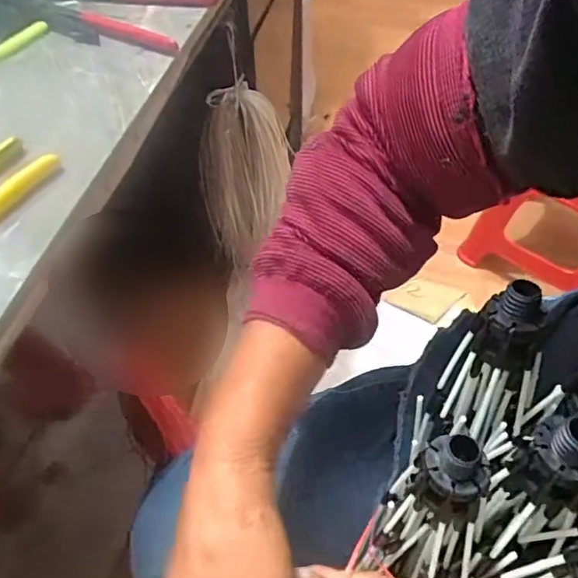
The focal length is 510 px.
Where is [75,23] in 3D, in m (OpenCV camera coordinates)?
(-0.194, -0.241, 0.456)

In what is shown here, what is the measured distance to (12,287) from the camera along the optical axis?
29.1 cm

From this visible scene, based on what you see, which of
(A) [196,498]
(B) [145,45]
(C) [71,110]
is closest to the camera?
(A) [196,498]

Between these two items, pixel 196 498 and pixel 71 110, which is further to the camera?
pixel 71 110

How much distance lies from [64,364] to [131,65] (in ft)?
2.75

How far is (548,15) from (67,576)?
3.558ft

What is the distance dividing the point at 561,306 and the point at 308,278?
0.24m

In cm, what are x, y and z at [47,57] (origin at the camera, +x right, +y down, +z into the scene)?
(-21.1, -20.2, 44.1)

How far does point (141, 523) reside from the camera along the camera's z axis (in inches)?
14.91

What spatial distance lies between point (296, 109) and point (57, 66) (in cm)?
82.4

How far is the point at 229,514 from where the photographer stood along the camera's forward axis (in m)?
0.23

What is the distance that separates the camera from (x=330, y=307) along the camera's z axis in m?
0.27

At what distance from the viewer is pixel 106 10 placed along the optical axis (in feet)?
1.59

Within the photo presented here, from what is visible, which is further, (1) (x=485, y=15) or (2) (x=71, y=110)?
(2) (x=71, y=110)

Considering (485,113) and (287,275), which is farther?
(287,275)

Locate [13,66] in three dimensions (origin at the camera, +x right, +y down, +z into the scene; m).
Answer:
(-0.234, -0.190, 0.430)

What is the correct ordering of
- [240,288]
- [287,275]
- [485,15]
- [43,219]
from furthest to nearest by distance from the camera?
[240,288] > [43,219] > [287,275] > [485,15]

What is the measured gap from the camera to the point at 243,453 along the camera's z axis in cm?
24.1

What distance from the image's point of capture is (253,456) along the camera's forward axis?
24.2 centimetres

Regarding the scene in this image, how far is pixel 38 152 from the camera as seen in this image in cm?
36.8

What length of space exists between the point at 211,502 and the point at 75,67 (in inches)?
14.86

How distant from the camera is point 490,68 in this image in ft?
0.66

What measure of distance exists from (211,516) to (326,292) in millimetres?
119
